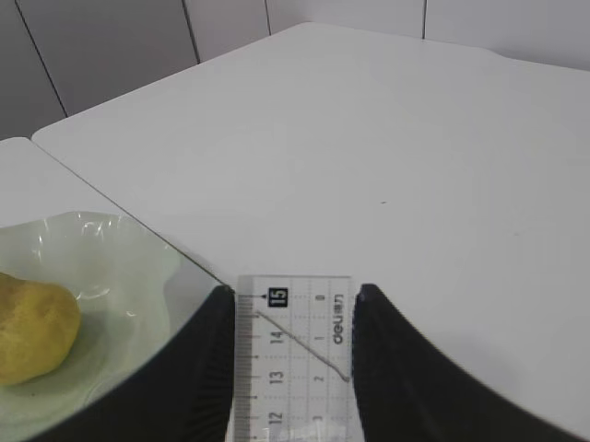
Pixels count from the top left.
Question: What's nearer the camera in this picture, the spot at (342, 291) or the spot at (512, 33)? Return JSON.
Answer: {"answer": "spot at (342, 291)"}

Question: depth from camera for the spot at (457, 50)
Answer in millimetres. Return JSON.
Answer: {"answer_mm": 765}

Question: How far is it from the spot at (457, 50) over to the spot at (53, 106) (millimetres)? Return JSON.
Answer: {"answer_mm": 952}

